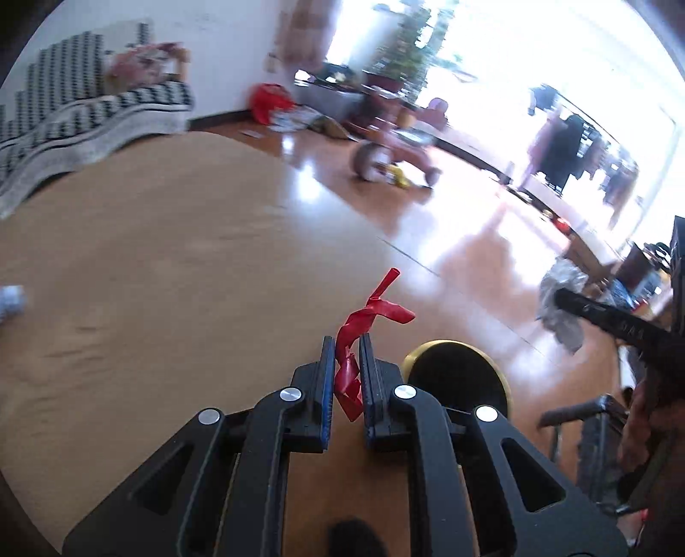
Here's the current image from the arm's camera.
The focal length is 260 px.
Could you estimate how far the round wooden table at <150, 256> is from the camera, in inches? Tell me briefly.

The z-distance from the camera to the round wooden table at <150, 256> is 7.9 in.

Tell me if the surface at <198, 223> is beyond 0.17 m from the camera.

yes

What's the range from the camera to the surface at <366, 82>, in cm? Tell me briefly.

Measured from the camera, the surface at <366, 82> is 184.3 cm away.

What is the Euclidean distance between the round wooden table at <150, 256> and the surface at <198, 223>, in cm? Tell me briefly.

From the round wooden table at <150, 256> to the surface at <198, 223> it is 6.7 cm.

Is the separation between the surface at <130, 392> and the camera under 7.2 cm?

no

